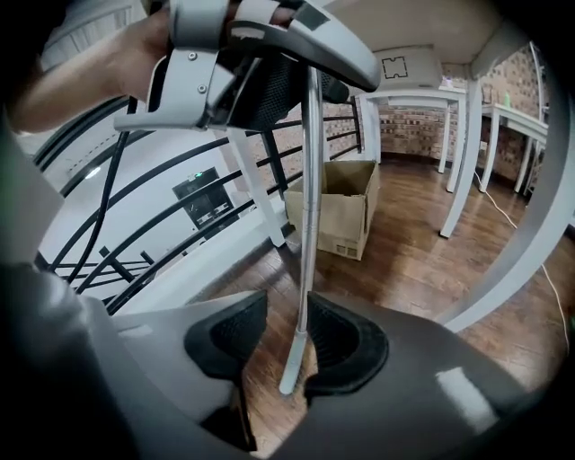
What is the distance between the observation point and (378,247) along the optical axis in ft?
1.705

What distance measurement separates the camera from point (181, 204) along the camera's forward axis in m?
0.486

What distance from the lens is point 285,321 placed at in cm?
40.0

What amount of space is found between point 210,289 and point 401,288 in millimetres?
800

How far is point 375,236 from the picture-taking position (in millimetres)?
570

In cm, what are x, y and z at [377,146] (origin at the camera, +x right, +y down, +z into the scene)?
(97.8, -86.5, 118.9)

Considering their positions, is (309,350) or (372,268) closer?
(309,350)

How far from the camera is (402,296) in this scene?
339 millimetres

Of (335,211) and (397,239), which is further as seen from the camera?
(397,239)

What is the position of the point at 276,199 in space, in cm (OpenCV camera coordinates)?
(-8.0, -19.1, 95.5)

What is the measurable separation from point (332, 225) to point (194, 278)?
0.667 m

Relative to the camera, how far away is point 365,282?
1.396 ft

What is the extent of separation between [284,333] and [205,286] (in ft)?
1.529

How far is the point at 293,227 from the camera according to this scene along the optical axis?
31.27 inches

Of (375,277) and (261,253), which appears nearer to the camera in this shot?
(375,277)

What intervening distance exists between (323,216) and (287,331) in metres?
0.395

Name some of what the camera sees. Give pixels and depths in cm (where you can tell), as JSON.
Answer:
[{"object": "black railing", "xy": [179, 207]}, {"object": "open cardboard box", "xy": [346, 211], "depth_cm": 37.6}, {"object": "pole", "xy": [309, 198]}]

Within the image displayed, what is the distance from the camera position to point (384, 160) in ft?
4.486
